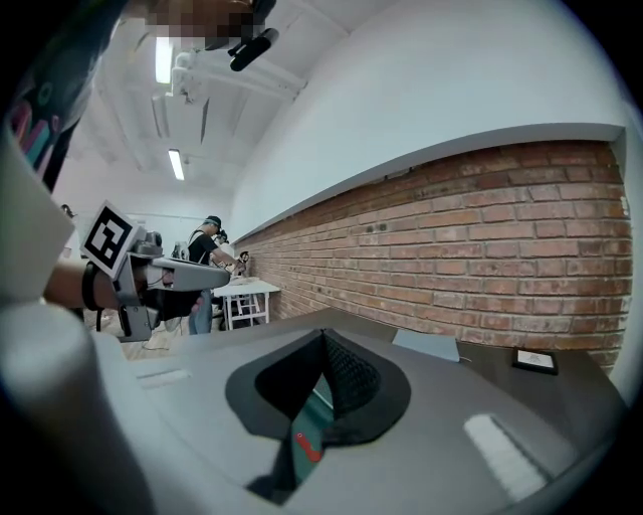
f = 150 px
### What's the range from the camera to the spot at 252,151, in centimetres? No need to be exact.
The spot at 252,151 sits about 240 cm away.

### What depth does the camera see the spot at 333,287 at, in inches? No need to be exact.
Somewhere near 35 in.

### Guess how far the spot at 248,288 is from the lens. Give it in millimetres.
The depth is 1347 mm.

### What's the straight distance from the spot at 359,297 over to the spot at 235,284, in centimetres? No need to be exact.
My estimate is 133 cm.

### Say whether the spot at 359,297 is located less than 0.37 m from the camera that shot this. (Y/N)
N

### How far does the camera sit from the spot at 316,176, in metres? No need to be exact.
Depth: 0.82 m.

